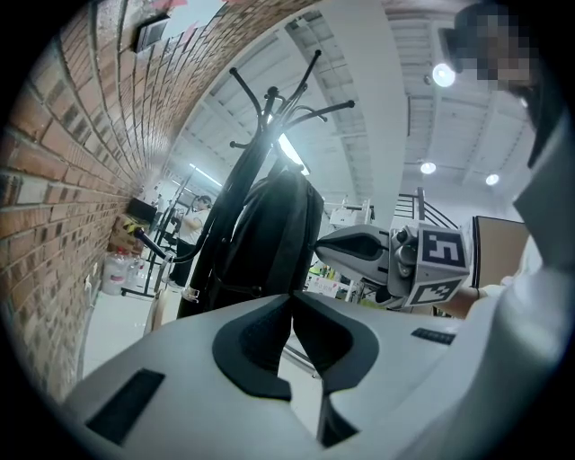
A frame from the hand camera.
Q: between the surface at (x=378, y=129) and the surface at (x=249, y=214) which is further from camera
(1) the surface at (x=378, y=129)
(2) the surface at (x=249, y=214)
A: (1)
Q: Estimate the real-world distance between the surface at (x=314, y=237) and the surface at (x=249, y=214).
(1) 0.029 m
(2) 0.060 m
(3) 0.014 m
(4) 0.126 m
A: (4)
Q: Tell me the distance from the viewpoint to the surface at (x=247, y=151).
(1) 0.272 m
(2) 0.157 m
A: (1)
Q: What's the distance to the surface at (x=320, y=181) from the camera position?
(1) 9.436 m
(2) 5.032 m
(3) 2.683 m
A: (3)
Q: Is the surface at (x=201, y=145) in excess of 1 m from the lens?
(1) Yes
(2) No
A: (1)
Q: How far from the camera would you say the surface at (x=336, y=277) is?
(1) 6.501 m
(2) 1.471 m
(3) 3.093 m
A: (2)
Q: What depth does the camera see the surface at (x=314, y=237) at?
(1) 0.429 m
(2) 0.225 m
A: (2)
